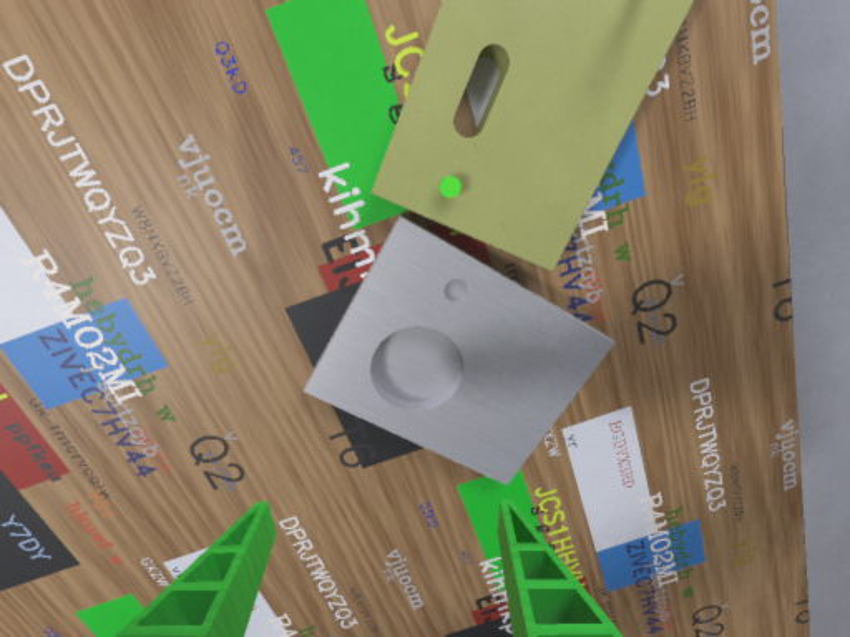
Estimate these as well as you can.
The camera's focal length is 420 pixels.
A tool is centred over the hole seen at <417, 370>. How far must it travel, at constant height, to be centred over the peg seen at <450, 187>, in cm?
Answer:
9.2
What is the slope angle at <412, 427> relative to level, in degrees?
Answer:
0
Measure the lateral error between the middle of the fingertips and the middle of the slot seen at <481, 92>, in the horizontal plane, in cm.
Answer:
14.5
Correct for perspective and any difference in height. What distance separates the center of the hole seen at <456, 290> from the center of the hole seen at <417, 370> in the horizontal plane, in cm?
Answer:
4.7
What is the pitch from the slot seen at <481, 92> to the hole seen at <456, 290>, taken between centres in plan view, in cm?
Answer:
8.6
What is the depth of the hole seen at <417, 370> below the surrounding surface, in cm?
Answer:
1.0
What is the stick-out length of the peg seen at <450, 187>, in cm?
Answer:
0.6
